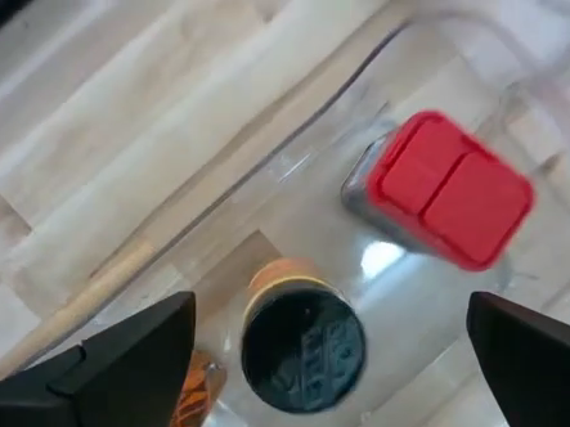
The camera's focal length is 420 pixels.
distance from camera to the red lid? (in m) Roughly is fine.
0.17 m
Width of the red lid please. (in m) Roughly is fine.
0.07 m
